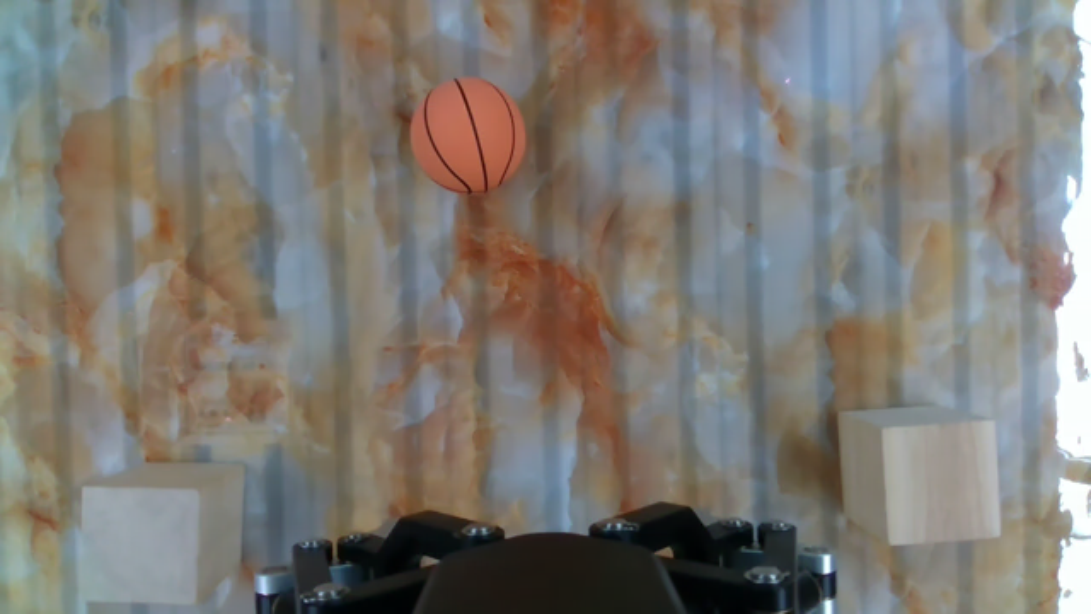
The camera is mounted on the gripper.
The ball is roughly 5.8 cm across.
